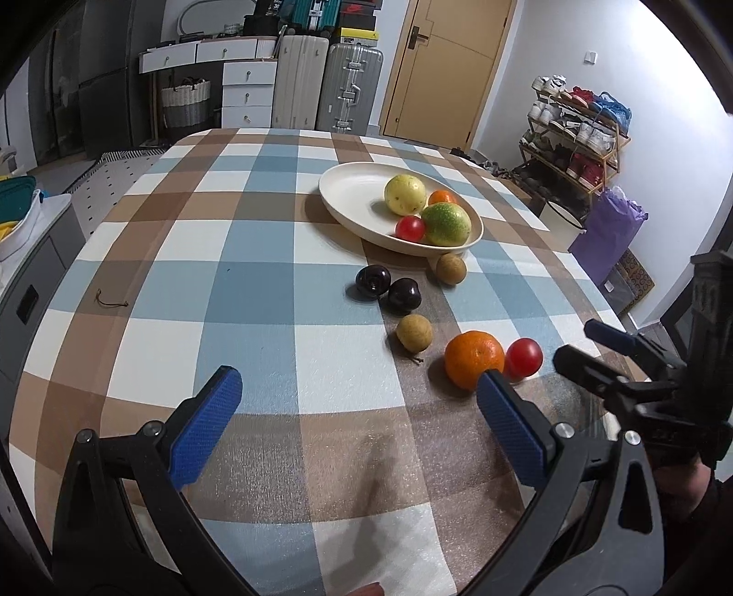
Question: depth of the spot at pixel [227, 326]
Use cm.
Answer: Close to 17.8 centimetres.

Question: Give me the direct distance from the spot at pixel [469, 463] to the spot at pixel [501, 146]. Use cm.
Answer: The distance is about 258.2 centimetres.

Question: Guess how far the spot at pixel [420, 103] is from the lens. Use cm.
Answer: Its depth is about 201.2 centimetres.

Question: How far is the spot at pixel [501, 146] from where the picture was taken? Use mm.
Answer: Somewhere near 2008 millimetres.

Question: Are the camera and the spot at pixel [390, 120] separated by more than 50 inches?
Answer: Yes.

